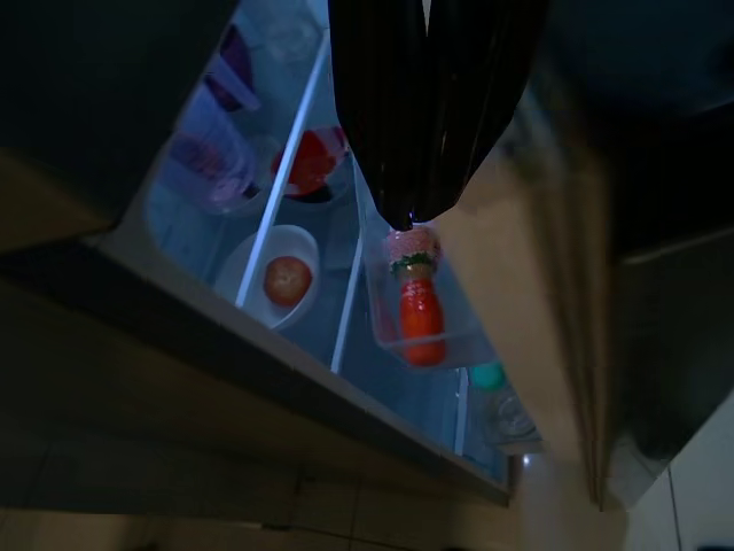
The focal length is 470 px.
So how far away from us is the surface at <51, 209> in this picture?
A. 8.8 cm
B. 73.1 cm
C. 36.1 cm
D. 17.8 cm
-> A
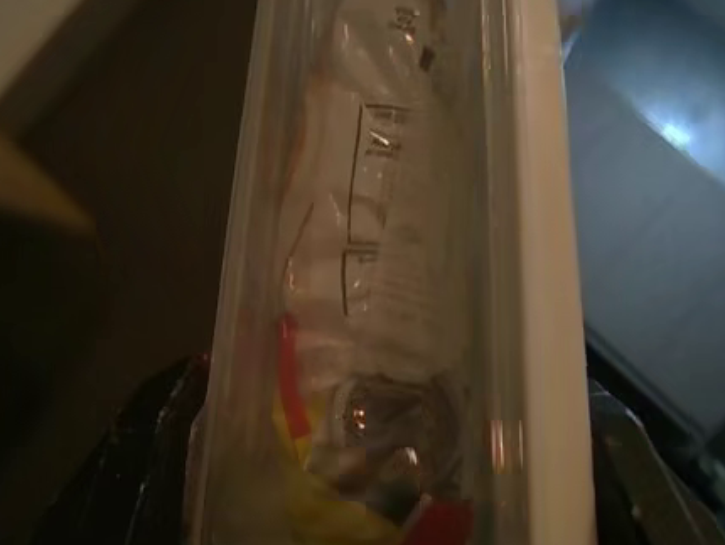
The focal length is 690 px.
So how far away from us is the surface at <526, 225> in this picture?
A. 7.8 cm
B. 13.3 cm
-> A
